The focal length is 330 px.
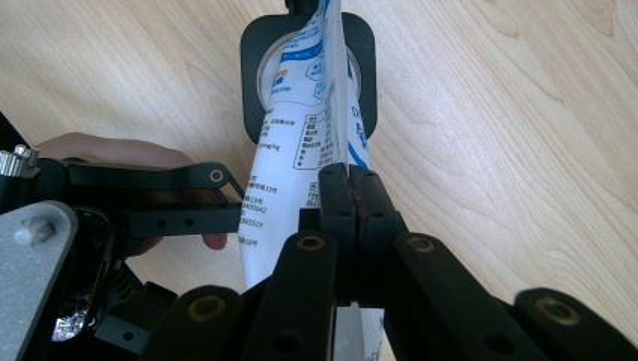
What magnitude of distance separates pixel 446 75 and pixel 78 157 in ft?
0.832

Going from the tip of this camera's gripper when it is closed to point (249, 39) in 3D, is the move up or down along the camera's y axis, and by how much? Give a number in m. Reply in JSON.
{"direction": "up", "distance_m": 0.082}

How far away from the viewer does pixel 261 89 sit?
0.182 metres

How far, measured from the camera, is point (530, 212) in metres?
0.274

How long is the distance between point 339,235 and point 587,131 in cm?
29.6

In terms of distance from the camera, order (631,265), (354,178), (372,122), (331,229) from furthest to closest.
1. (631,265)
2. (372,122)
3. (354,178)
4. (331,229)

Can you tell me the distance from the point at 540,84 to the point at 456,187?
0.108 metres

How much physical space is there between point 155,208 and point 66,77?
18.5cm

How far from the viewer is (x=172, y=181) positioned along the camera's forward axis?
15.1cm

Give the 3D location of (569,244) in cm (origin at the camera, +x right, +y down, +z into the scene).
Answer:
(21.5, 5.5, 27.8)

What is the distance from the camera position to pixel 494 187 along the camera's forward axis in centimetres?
27.1

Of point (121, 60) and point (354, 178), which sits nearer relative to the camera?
point (354, 178)

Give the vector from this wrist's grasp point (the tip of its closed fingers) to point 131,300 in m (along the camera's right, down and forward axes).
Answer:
(-0.080, 0.039, 0.011)

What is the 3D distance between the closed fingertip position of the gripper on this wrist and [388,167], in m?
0.163

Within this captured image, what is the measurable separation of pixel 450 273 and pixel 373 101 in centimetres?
13.3

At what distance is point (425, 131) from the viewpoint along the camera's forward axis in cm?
26.6

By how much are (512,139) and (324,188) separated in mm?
240

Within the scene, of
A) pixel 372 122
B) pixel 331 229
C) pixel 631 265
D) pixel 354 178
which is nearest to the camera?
pixel 331 229

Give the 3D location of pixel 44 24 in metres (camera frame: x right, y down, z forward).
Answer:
(-0.211, -0.120, 0.250)

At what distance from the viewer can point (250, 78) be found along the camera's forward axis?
0.584 feet

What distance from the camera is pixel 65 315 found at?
0.109 m

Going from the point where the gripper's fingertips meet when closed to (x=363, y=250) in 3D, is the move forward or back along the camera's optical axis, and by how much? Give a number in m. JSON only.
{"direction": "back", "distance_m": 0.031}

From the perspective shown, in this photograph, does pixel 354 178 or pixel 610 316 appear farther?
pixel 610 316

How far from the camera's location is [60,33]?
0.824 feet

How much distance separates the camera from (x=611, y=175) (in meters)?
0.274

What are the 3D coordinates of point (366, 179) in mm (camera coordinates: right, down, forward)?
(15, 0, 100)

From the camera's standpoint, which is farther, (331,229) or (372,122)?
(372,122)
